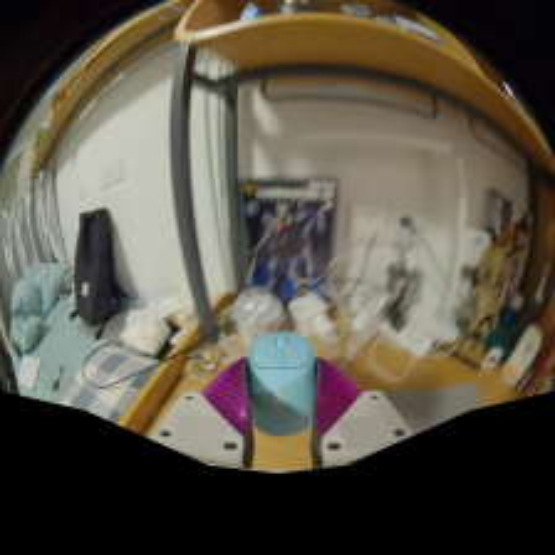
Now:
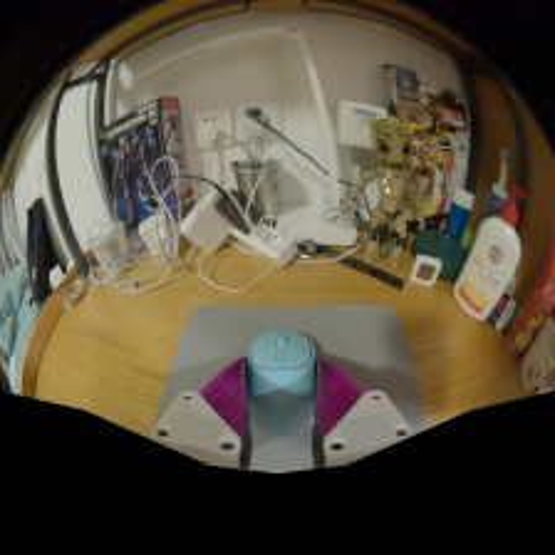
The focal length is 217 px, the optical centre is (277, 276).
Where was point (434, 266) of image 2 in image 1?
[497, 356]
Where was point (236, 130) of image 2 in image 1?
[388, 231]
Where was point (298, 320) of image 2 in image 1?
[438, 398]
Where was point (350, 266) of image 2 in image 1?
[456, 358]
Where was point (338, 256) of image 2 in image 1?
[449, 350]
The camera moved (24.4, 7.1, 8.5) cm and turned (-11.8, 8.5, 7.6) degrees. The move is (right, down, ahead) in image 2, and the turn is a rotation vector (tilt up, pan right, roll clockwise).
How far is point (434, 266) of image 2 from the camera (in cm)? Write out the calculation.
In image 1: (497, 356)
Lens distortion: too large to triangulate
Estimated depth ≈ 25.6 cm
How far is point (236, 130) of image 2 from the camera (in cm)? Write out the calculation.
In image 1: (388, 231)
Lens distortion: too large to triangulate
Estimated depth ≈ 34.6 cm
